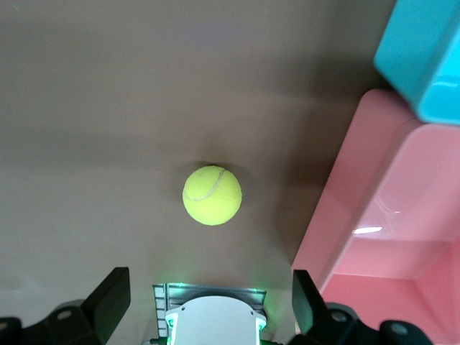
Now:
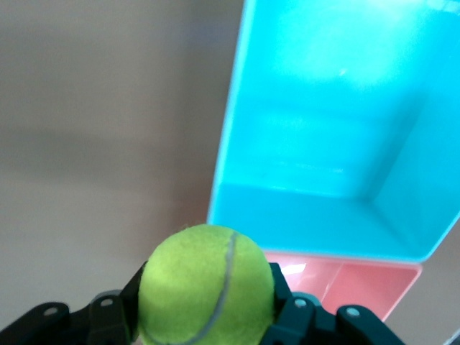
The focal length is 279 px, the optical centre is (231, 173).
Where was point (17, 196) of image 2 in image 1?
[122, 93]
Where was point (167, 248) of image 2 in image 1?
moved
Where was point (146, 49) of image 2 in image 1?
out of view
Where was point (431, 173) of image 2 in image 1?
out of view
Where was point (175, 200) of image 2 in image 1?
[314, 95]
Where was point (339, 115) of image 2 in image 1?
out of view
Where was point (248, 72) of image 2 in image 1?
out of view
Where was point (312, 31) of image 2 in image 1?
out of view
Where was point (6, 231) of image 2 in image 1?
[105, 142]
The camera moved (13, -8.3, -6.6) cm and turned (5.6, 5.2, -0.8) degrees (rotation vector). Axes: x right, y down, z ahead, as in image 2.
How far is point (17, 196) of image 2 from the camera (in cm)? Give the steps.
In image 1: (122, 93)
Lens distortion: small
With the camera's turn undone = (122, 93) rotated by (-5.6, -5.2, 0.8) degrees = (96, 118)
Parallax in x = 96 − 17 = 79 px
Pixels from centre = 96 − 231 = -135 px
Depth = (focal length × move right − pixels from centre × move ahead) ÷ parallax = (279 × 13 − (-135) × (-6.6)) ÷ 79 = (3627 − 891) ÷ 79 = 2736 ÷ 79 = 34.6 cm
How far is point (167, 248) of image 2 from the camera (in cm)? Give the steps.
In image 1: it moved, so can't triangulate
Estimated depth ≈ 12.1 cm
